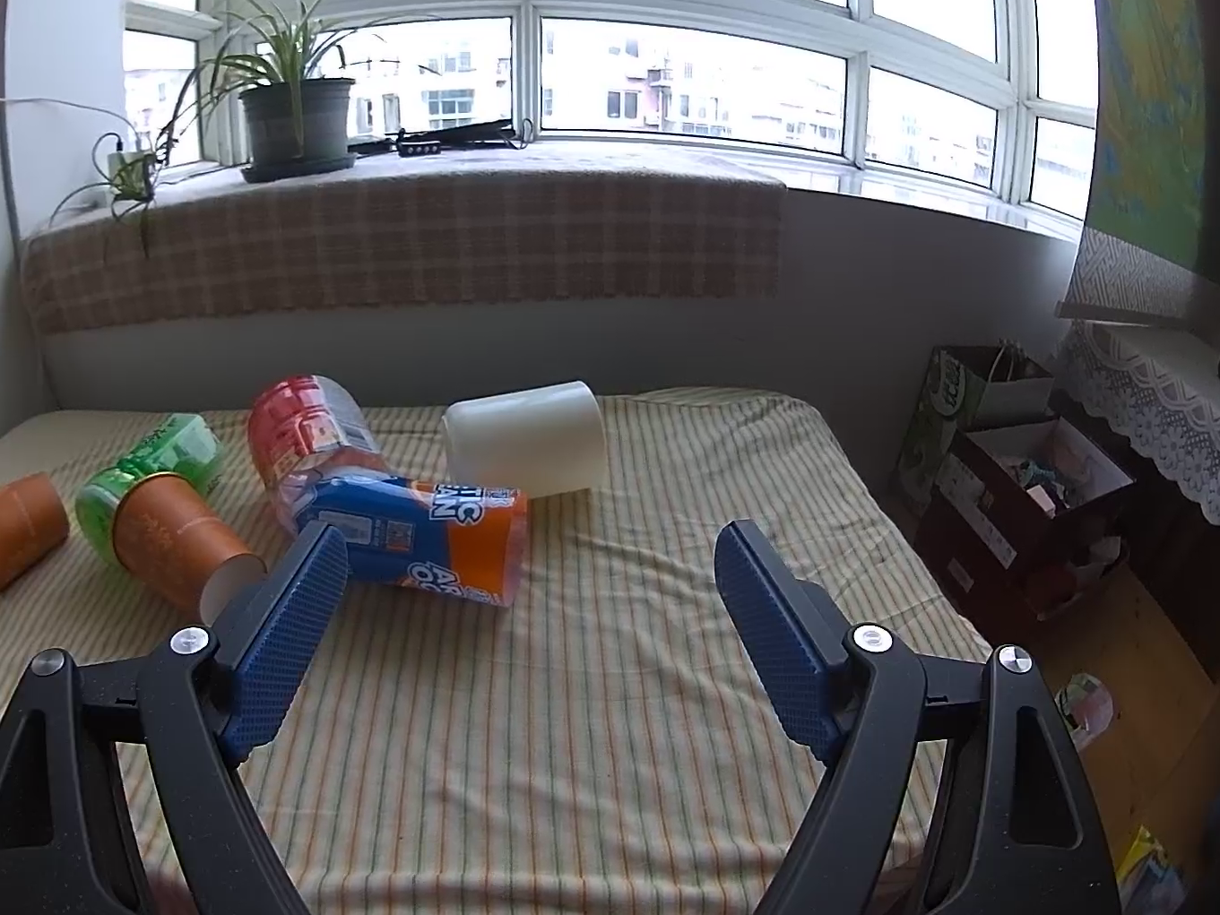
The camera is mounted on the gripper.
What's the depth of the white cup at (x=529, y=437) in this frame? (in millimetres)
329 mm
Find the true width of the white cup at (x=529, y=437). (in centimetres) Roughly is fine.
7 cm
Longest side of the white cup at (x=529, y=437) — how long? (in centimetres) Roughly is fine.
10 cm
